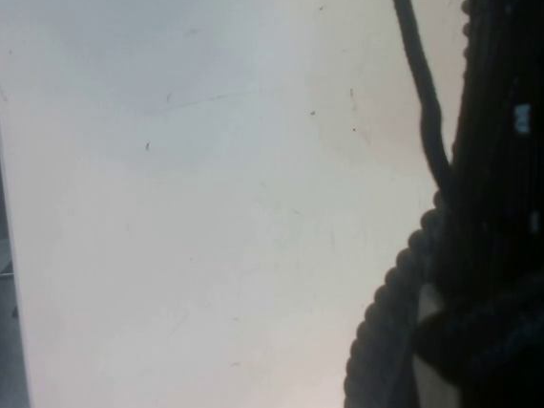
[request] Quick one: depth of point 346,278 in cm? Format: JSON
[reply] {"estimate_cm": 31.8}
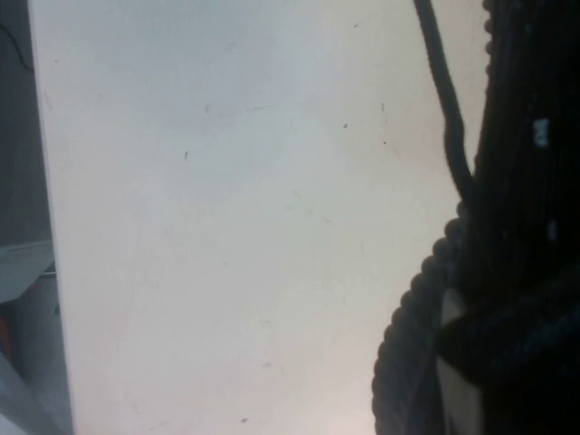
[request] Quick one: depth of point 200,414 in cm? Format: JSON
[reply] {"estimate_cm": 30.3}
